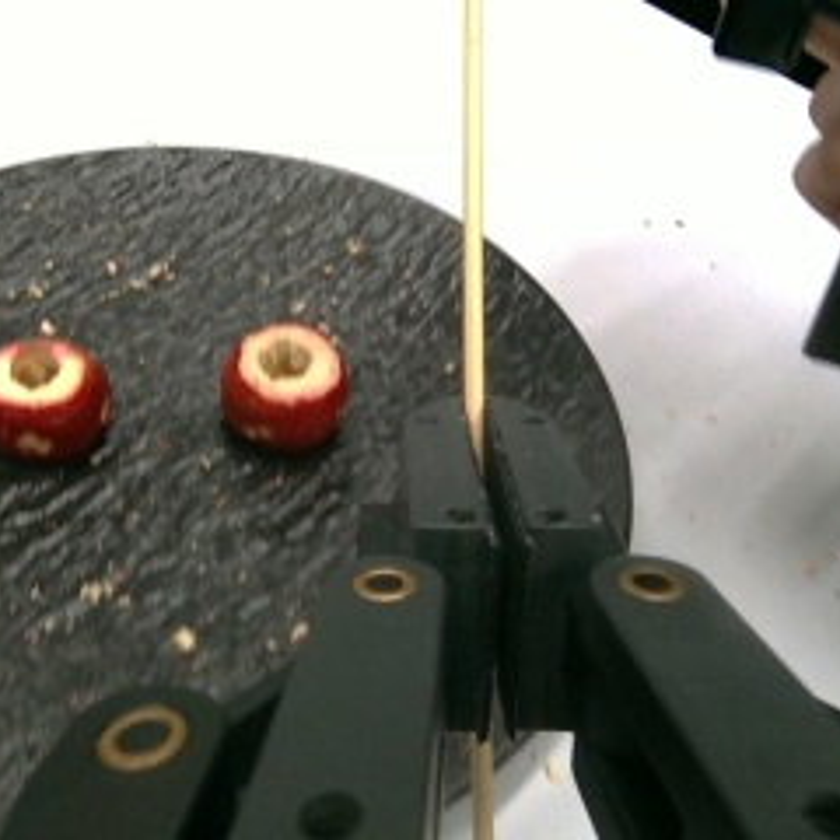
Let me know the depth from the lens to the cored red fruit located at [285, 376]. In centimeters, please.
18.9 centimeters.
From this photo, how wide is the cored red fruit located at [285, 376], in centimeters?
3.0 centimeters.
